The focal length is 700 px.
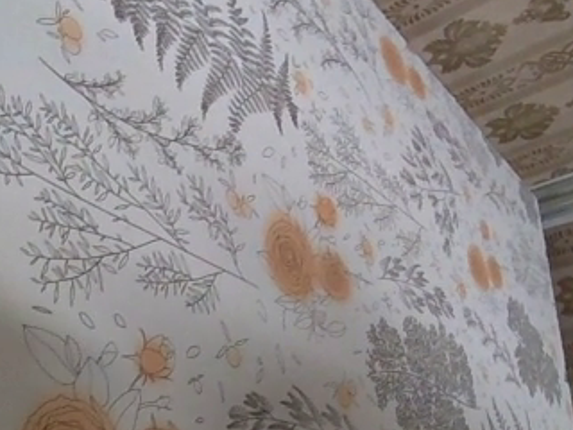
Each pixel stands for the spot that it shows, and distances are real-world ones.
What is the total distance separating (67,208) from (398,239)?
0.915ft

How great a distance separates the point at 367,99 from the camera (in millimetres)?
509

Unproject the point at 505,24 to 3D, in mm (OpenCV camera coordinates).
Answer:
(188, -163, 653)

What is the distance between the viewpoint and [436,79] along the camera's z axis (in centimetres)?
65.2

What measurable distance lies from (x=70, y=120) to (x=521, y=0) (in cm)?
48.4

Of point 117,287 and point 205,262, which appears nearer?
point 117,287

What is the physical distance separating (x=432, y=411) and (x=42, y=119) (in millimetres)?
310

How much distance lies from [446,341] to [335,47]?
8.44 inches

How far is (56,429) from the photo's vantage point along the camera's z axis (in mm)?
211

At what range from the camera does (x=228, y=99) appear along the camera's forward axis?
35.9 cm

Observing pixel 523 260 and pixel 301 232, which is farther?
pixel 523 260

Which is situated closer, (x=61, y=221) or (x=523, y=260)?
(x=61, y=221)

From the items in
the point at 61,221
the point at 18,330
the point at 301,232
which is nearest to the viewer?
the point at 18,330

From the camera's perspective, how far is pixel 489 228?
0.652m

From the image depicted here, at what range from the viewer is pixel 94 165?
10.39 inches

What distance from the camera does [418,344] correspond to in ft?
1.496

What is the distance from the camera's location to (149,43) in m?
0.318

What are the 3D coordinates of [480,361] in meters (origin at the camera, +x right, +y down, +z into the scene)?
(0.146, 0.112, 0.539)

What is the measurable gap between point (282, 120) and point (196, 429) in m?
0.192

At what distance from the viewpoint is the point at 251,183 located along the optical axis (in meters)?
0.352

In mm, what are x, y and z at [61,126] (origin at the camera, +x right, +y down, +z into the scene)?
(-84, -33, 257)

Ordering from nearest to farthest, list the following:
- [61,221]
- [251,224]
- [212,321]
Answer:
[61,221], [212,321], [251,224]

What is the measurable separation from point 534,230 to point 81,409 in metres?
0.655
